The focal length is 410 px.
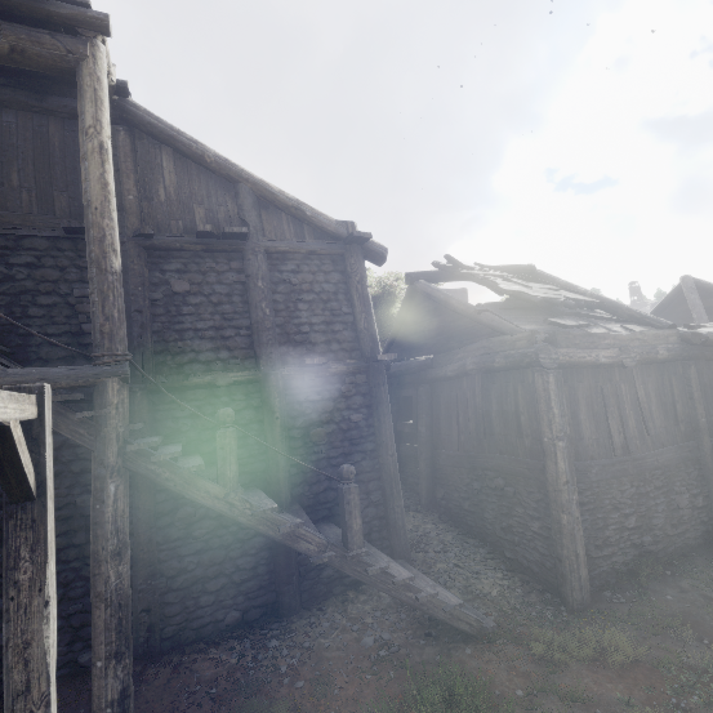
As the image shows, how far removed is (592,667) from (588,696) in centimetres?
76

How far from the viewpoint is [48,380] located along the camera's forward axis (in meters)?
5.44

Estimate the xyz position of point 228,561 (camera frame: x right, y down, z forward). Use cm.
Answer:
(-241, 386, 797)

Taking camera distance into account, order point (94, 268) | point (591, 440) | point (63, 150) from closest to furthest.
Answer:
point (94, 268), point (63, 150), point (591, 440)

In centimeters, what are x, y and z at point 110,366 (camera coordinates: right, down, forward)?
(-340, 13, 575)

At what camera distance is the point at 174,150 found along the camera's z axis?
28.6 ft

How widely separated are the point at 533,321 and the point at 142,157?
9.61 meters

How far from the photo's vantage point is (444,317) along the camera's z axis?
12.4 meters

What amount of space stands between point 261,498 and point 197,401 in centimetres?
244

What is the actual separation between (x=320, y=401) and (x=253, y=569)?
3.49m

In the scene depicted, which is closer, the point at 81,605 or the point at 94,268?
the point at 94,268

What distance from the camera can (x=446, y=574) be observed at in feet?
30.5

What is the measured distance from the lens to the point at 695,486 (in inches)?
397

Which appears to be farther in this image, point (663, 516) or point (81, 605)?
point (663, 516)

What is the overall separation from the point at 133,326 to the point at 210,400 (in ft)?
6.57

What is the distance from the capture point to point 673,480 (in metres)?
9.84

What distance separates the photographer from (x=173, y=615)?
7.52 meters

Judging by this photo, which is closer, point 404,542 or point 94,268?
point 94,268

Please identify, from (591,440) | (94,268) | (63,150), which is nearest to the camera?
(94,268)

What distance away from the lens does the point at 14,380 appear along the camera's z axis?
530 cm

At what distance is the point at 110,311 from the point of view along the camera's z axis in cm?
584

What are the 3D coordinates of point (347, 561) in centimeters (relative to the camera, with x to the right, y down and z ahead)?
(-14, 324, 667)

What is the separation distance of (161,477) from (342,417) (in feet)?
13.7
